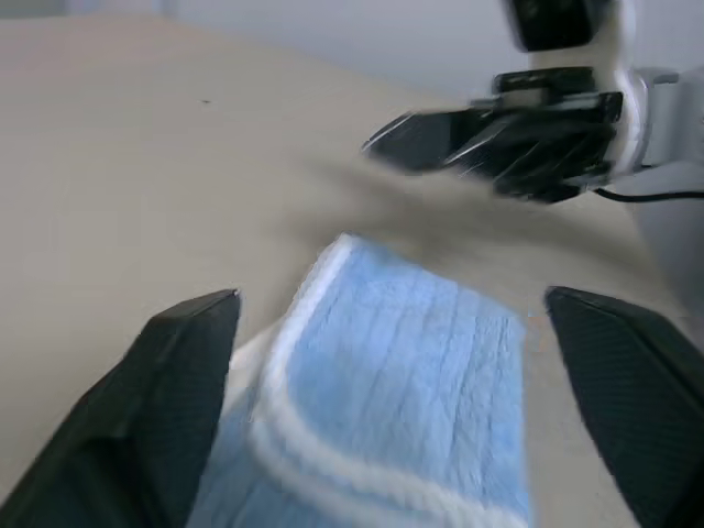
**Question:** Depth reading at the spot at (x=663, y=141) in centimetres? Don't use digits.
**Answer:** twenty-three centimetres

**Question:** From this vantage point, how far off is the spot at (x=509, y=465) in centimetres? Don't use digits.
**Answer:** seventeen centimetres

**Question:** distance from camera to the spot at (x=519, y=156) in centimetres? Don't use digits.
**Answer:** twenty centimetres

**Question:** Given the spot at (x=311, y=337) and the spot at (x=205, y=340), return the one closer to the camera.
**Answer:** the spot at (x=205, y=340)

